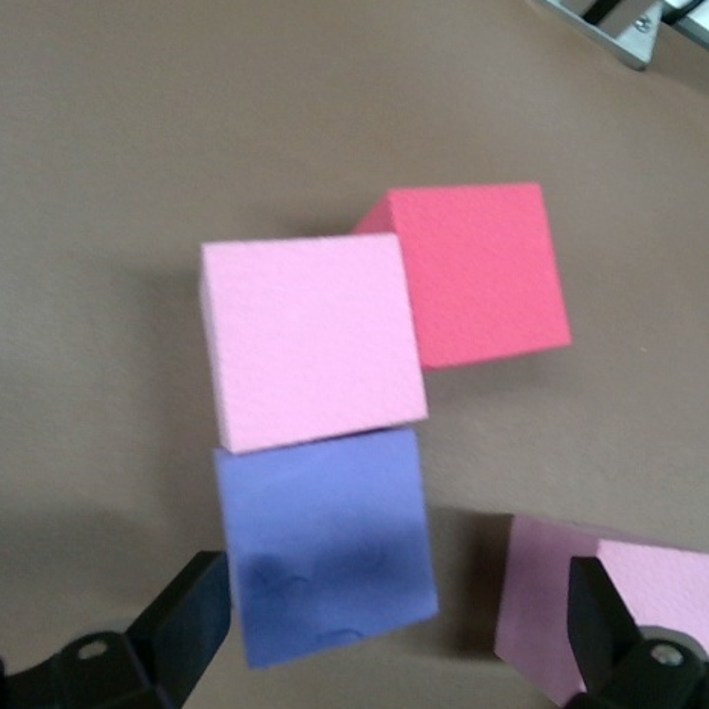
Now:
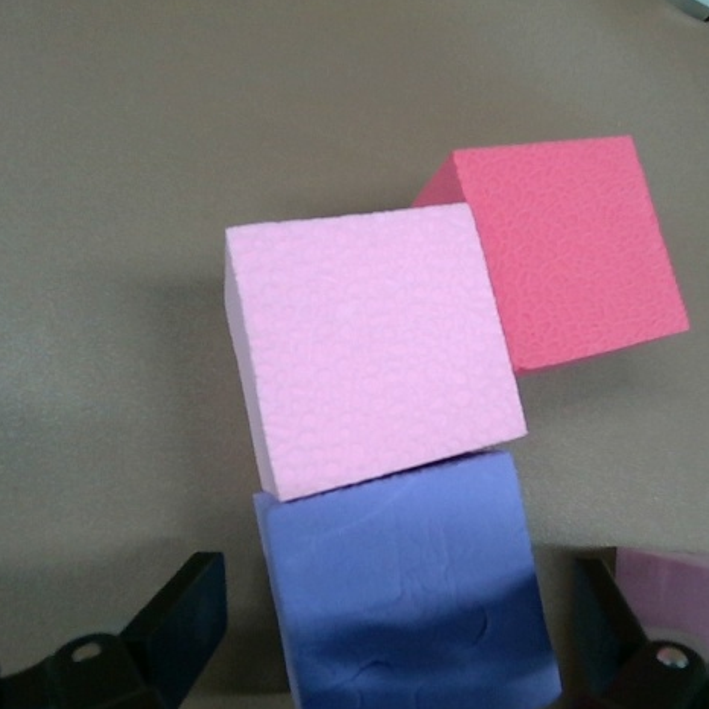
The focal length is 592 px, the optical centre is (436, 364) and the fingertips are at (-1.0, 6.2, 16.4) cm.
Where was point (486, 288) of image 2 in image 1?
[404, 302]
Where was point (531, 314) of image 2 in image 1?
[440, 324]
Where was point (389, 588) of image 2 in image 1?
[311, 525]
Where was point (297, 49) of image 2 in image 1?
[276, 77]
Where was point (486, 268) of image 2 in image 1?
[406, 286]
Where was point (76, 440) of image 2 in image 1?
[71, 396]
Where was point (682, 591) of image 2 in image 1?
[554, 549]
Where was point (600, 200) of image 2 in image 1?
[507, 235]
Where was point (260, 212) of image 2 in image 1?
[235, 218]
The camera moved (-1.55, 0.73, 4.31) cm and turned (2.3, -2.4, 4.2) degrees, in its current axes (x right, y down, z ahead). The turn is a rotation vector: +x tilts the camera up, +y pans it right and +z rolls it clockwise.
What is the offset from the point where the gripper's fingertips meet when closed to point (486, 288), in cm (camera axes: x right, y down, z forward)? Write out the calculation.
In image 1: (404, 302)
Lens distortion: small
Corrected for the turn = (404, 302) rotated by (-2.3, 2.4, -4.2) degrees = (425, 328)
Disparity in x = 425 - 486 = -61 px
Pixels from centre = 425 - 436 = -11 px
Depth = (focal length × move right - pixels from centre × move ahead) / disparity = (592 × (-1.55) - (-11) × 4.31) / (-61) = (-917.6 - (-47.41)) / (-61) = -870.19 / (-61) = 14.3 cm
Right of the camera = (x - centre x) × depth / focal length = (486 - 436) × 14.3 / 592 = 1.2 cm
Down from the camera = (y - centre y) × depth / focal length = (288 - 364) × 14.3 / 592 = -1.8 cm
Offset = (right, down, depth) - fingertips = (1.2, -1.8, 14.3) - (-1.0, 6.2, 16.4) = (2.2, -8.0, -2.1) cm
Would the fingertips close on that exact spot? no
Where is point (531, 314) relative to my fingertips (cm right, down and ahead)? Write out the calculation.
In image 1: (440, 324)
Lens distortion: small
Corrected for the turn = (440, 324) rotated by (-2.3, 2.4, -4.2) degrees = (463, 347)
Disparity in x = 463 - 531 = -68 px
Pixels from centre = 463 - 436 = 27 px
Depth = (focal length × move right - pixels from centre × move ahead) / disparity = (592 × (-1.55) - 27 × 4.31) / (-68) = (-917.6 - 116.37) / (-68) = -1033.97 / (-68) = 15.2 cm
Right of the camera = (x - centre x) × depth / focal length = (531 - 436) × 15.2 / 592 = 2.4 cm
Down from the camera = (y - centre y) × depth / focal length = (314 - 364) × 15.2 / 592 = -1.3 cm
Offset = (right, down, depth) - fingertips = (2.4, -1.3, 15.2) - (-1.0, 6.2, 16.4) = (3.4, -7.5, -1.2) cm
Would the fingertips close on that exact spot? no
